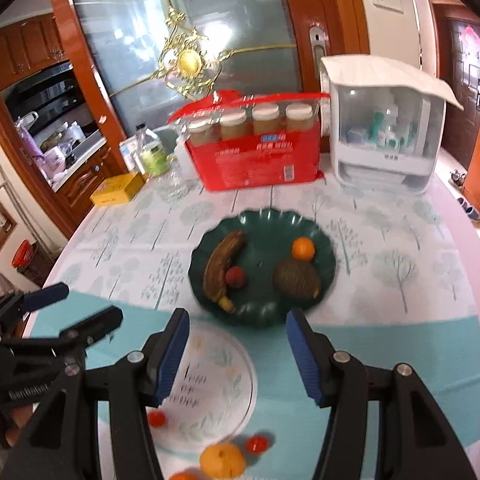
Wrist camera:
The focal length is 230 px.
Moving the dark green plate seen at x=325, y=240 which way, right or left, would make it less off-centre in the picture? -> left
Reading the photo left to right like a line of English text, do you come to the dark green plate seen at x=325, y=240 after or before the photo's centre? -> after
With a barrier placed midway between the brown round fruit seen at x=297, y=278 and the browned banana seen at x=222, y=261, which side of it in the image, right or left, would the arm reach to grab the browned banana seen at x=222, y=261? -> left
